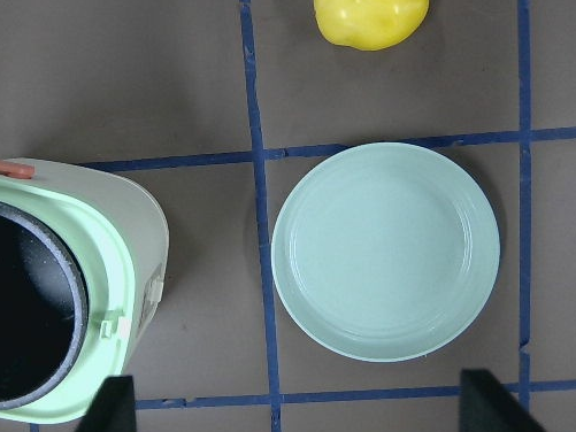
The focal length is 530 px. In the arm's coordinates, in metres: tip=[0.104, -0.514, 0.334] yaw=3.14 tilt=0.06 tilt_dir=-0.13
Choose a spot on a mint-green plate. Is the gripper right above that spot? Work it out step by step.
Mint-green plate: at (385, 239)
Going straight down, the gripper lands at: (289, 224)
Offset right in the picture ~ 0.088 m
Offset up in the picture ~ -0.017 m
Picture right, in the arm's axes = (cos(yaw), sin(yaw)) = (cos(3.14), sin(3.14)) = (-1.000, 0.002)
Picture up, in the arm's axes = (-sin(yaw), cos(yaw)) = (-0.002, -1.000)
Move = offset right * picture right + offset up * picture up = 0.088 * (-1.000, 0.002) + (-0.017) * (-0.002, -1.000) = (-0.088, 0.017) m
New position = tip + move = (0.104, -0.514) + (-0.088, 0.017) = (0.016, -0.497) m
Length of the move = sqrt((-0.088)**2 + 0.017**2) = 0.090 m
Lined up (within 0.02 m)? 0.090 >= 0.02, so no
